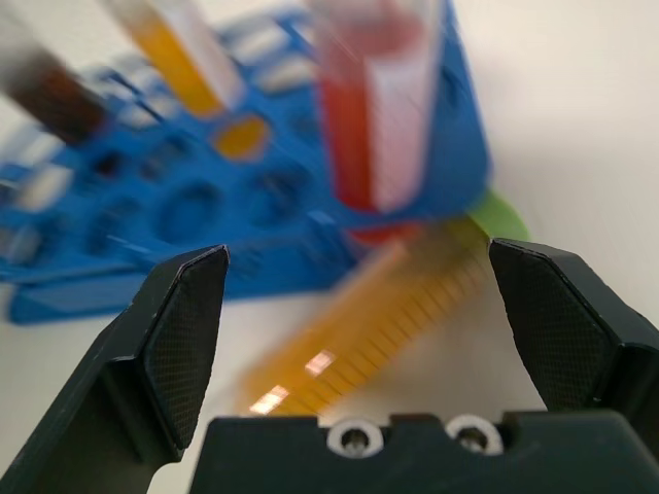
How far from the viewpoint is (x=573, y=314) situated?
0.071m

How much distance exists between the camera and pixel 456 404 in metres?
0.139

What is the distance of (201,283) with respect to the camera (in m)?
0.085

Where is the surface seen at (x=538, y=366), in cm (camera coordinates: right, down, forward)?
(4.3, 2.4, 8.3)

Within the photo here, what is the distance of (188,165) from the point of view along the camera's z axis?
0.599 ft

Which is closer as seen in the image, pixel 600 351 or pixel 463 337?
pixel 600 351

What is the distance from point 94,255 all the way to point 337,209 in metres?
0.105

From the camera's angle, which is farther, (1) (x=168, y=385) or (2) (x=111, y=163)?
(2) (x=111, y=163)

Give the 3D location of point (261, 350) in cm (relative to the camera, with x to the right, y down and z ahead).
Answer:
(-2.5, 4.1, 16.5)

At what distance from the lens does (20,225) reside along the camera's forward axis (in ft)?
0.645

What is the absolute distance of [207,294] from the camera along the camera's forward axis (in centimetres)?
8.9

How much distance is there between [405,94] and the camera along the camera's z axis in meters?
0.105

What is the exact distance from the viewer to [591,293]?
71 mm

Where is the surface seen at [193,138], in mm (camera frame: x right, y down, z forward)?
(-59, -50, 190)

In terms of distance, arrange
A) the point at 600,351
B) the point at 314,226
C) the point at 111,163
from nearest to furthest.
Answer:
1. the point at 600,351
2. the point at 314,226
3. the point at 111,163

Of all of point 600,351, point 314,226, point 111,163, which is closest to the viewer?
point 600,351

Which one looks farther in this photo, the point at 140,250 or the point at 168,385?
the point at 140,250

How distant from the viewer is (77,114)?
0.208 metres

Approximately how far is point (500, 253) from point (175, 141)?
15.4cm

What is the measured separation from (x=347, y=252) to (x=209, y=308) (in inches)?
2.96

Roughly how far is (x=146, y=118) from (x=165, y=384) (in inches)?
7.00

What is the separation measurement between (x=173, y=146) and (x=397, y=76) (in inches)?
4.98
